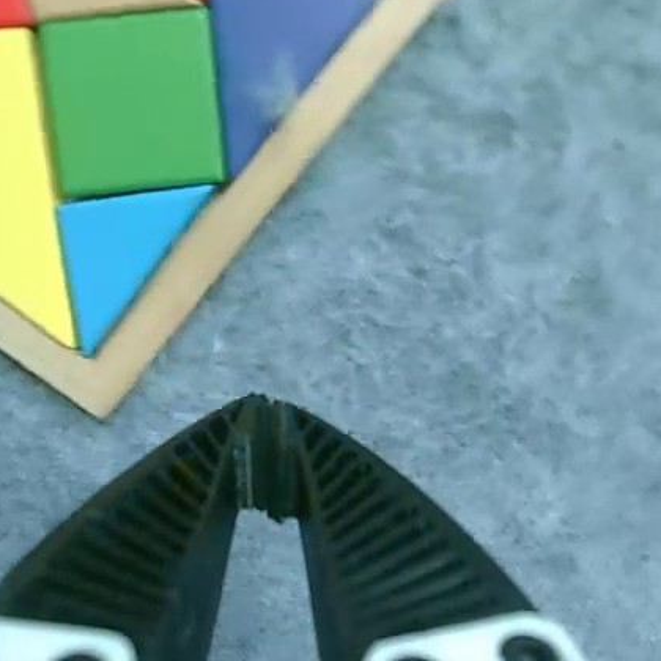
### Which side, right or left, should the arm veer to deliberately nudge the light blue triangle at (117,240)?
Left

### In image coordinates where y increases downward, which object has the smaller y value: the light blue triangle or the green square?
The green square

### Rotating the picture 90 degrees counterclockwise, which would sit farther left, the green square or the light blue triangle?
The green square

